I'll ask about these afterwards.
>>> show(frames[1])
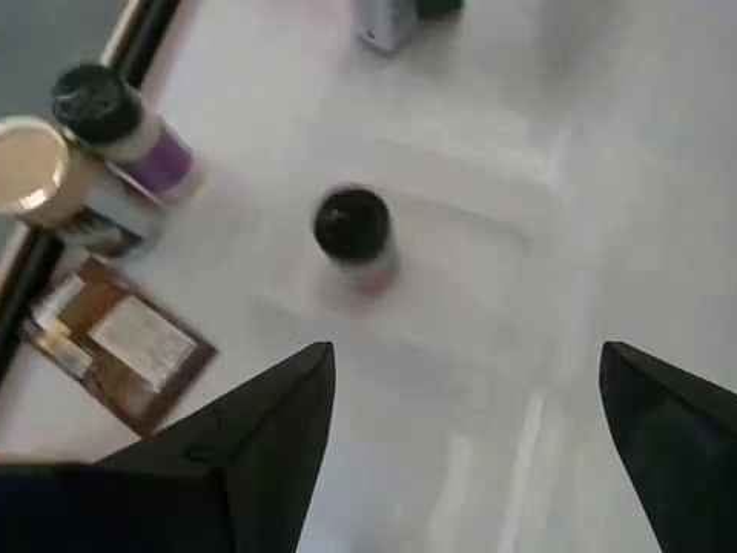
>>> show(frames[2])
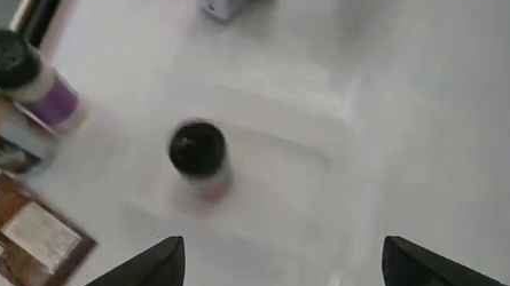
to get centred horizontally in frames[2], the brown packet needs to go right.
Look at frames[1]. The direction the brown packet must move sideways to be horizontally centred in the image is right.
